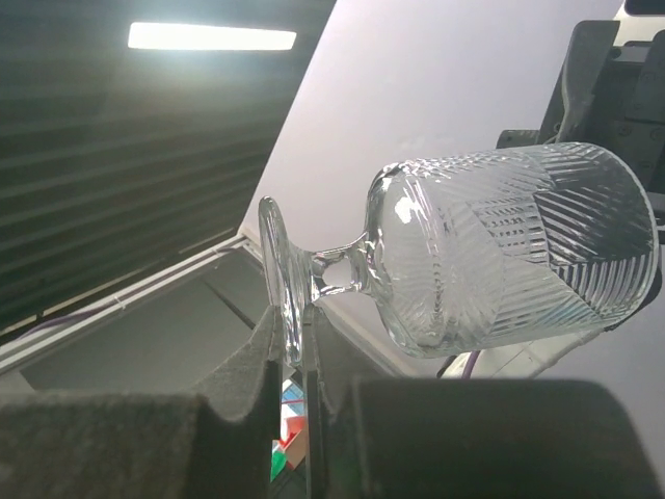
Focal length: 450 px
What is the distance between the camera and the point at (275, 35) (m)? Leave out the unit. 2.339
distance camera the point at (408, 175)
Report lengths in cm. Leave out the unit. 14.2
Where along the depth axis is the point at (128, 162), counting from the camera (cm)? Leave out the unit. 207.9
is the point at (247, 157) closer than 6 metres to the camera Yes
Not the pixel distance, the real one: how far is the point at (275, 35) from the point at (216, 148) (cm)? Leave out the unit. 69.1
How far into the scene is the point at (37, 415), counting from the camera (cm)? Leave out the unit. 3.1
